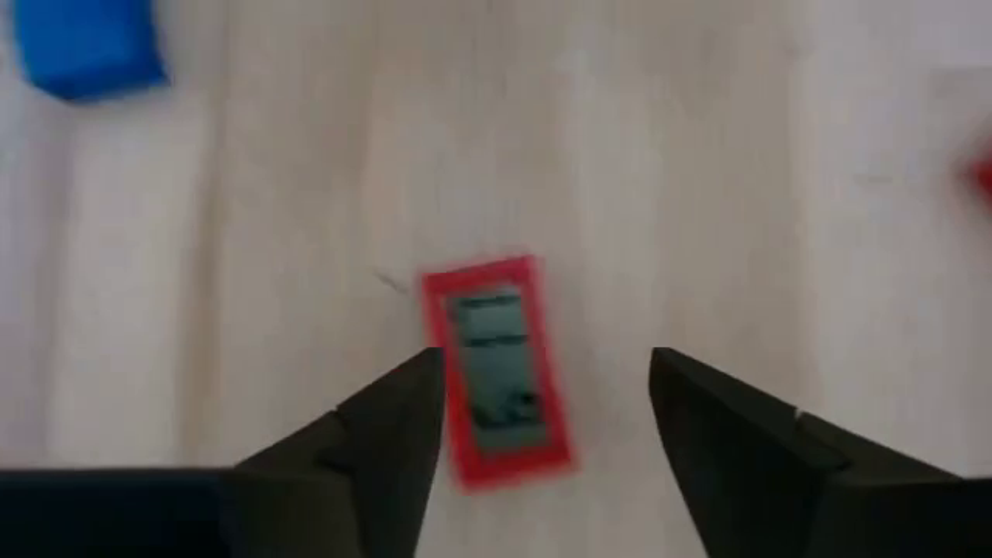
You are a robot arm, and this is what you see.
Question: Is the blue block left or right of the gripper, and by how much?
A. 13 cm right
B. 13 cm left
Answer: B. 13 cm left

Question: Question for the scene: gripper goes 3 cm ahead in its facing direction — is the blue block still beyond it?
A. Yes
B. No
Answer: A. Yes

